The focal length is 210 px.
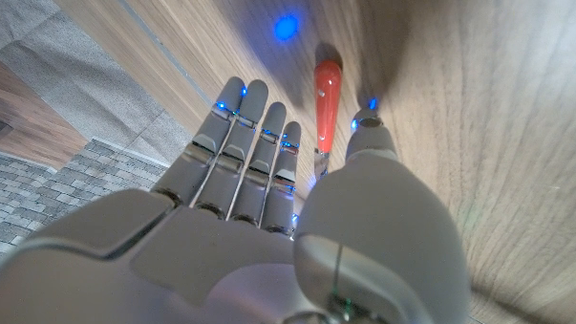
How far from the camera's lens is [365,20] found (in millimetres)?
103

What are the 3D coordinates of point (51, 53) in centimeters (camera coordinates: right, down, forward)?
(-42.2, -17.9, 37.0)

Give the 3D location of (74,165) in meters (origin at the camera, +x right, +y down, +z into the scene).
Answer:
(-0.437, 0.008, 0.420)

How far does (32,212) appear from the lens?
1.282ft

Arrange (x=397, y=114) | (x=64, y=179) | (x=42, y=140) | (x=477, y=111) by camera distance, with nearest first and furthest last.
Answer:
(x=477, y=111) < (x=397, y=114) < (x=42, y=140) < (x=64, y=179)

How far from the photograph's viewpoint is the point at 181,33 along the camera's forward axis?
0.20 m

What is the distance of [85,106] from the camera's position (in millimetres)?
410

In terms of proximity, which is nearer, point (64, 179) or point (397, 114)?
point (397, 114)

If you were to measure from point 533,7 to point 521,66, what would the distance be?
0.80 inches

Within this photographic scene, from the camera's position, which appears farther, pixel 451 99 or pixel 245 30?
pixel 245 30

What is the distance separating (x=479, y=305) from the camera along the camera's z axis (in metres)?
0.31

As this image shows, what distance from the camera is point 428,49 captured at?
0.10 meters

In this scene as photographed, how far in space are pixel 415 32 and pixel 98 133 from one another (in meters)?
0.57

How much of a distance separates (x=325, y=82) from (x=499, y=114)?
84mm

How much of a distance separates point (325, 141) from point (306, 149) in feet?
0.20

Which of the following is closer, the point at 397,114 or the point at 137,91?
the point at 397,114

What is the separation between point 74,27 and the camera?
1.264ft

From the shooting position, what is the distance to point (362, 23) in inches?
4.13

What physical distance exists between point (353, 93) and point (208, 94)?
0.20m

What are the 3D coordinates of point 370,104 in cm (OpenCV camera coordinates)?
(5.3, -3.4, 14.0)

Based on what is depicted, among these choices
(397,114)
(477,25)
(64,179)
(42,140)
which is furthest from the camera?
(64,179)

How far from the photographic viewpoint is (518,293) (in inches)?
8.66

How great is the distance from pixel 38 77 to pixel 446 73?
0.58 m
